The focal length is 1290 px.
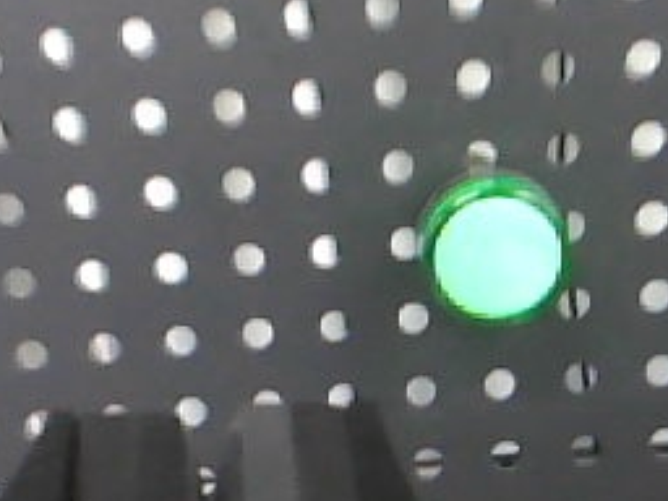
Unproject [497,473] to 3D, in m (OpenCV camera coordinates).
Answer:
(0.034, 0.046, 0.277)

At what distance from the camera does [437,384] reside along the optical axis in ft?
0.888

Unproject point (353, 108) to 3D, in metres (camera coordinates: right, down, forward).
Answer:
(0.004, -0.028, 0.255)

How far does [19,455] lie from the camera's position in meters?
0.274

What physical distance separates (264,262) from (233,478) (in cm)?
16.2

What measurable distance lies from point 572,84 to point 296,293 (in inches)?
2.71

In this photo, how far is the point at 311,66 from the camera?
252mm

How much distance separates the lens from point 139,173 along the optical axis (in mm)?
258

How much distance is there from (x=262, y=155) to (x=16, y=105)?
0.051 meters

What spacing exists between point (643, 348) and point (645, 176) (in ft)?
0.118

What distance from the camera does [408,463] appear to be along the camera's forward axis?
0.901ft

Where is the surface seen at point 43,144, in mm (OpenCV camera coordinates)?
(-59, -21, 256)

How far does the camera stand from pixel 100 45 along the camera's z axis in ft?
0.823

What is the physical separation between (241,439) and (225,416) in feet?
0.552

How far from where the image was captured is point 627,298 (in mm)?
267

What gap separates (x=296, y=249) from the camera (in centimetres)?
26.2

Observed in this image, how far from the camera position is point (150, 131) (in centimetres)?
25.6
